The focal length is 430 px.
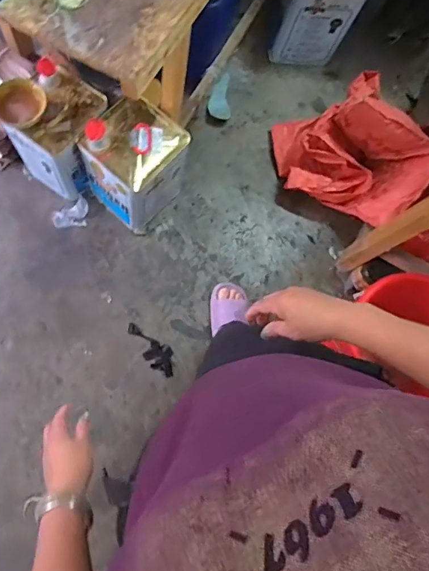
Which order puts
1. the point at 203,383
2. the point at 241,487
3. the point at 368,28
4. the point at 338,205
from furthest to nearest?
the point at 368,28, the point at 338,205, the point at 203,383, the point at 241,487

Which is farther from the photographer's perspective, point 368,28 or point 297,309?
point 368,28

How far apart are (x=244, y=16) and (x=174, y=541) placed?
5.878ft

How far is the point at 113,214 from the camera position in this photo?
140.4cm

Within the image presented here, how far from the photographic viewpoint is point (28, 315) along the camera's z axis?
1327 mm

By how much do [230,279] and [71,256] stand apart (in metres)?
0.529

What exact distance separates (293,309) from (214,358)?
71.8 centimetres

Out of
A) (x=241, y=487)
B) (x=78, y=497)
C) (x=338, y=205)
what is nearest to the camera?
(x=241, y=487)

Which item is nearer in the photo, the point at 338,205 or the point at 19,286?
the point at 19,286

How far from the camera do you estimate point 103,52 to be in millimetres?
778

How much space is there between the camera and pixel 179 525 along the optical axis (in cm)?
23.5

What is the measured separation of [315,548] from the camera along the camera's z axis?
8.25 inches

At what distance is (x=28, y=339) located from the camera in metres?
1.316

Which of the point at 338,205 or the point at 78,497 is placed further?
the point at 338,205

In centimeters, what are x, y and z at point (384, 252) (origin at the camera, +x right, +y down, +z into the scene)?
(47.2, -10.9, 133.9)

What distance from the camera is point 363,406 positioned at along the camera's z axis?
0.824ft

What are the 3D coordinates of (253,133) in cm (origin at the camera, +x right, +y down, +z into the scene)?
(13.7, -57.5, 158.3)

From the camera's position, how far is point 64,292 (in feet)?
4.450

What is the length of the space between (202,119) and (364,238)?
69.5cm

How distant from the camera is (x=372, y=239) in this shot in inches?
53.97

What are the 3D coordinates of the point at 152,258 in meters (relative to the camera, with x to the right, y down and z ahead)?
(-0.214, -0.096, 1.417)

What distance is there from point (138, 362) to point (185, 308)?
0.730 feet

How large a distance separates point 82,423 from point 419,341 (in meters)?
0.455
